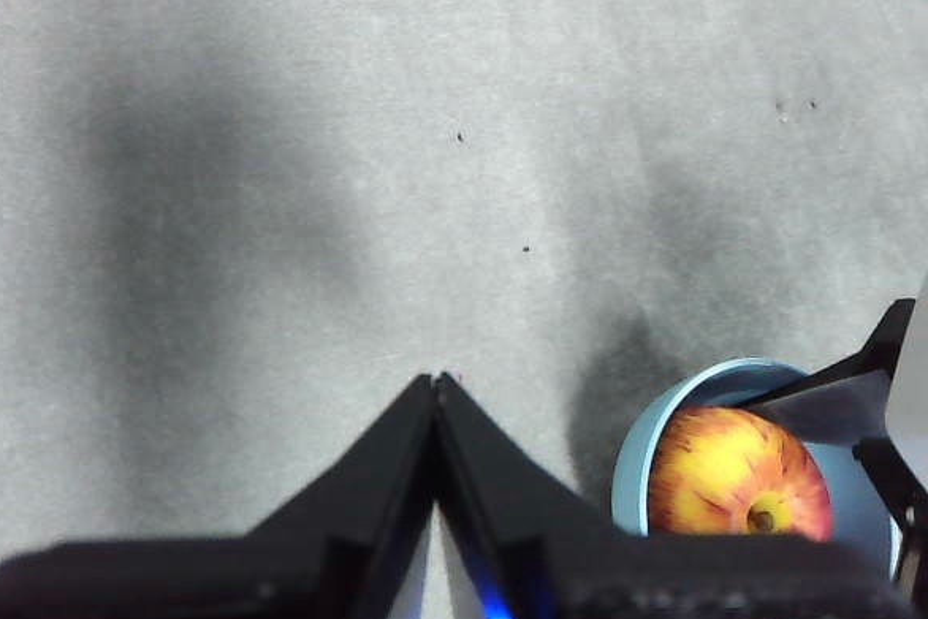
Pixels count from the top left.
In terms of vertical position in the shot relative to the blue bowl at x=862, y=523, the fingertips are further up.
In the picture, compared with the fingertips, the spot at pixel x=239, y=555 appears lower.
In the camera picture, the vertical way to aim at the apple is down.
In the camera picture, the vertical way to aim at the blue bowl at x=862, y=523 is down.
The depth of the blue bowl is 12 inches.
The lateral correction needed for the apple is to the right.
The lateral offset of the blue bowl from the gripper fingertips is 7 inches to the right.
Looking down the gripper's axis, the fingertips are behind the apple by 5 inches.
